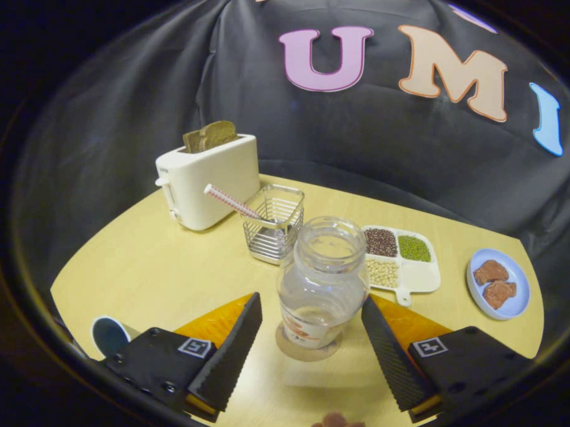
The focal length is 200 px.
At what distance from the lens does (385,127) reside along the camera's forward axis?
0.493 metres

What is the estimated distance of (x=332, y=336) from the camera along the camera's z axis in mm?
148

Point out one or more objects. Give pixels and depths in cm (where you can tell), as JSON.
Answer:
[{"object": "white toaster", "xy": [206, 181]}, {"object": "blue plate", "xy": [499, 283]}, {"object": "round coaster", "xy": [307, 354], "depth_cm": 18.6}, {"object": "cup", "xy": [110, 334]}, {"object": "wire basket", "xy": [275, 223]}]

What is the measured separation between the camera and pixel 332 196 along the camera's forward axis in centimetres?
49.9

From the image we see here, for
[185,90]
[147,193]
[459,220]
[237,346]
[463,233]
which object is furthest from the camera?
[147,193]

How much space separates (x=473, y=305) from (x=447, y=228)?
0.231m

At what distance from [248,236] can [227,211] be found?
0.149 metres

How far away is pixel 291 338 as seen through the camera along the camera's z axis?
0.598ft

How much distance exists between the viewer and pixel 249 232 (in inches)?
12.46

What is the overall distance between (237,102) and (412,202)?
0.803m

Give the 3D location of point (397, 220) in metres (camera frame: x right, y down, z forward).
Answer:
(0.245, 0.017, 0.399)

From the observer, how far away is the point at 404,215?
16.25 inches

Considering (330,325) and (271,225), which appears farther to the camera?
(271,225)

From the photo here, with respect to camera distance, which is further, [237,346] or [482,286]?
[482,286]

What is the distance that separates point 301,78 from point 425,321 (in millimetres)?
743

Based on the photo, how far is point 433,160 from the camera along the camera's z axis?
458 mm

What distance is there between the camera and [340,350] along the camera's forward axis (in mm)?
186

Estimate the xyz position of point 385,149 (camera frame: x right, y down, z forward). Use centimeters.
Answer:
(29.4, -22.9, 53.2)
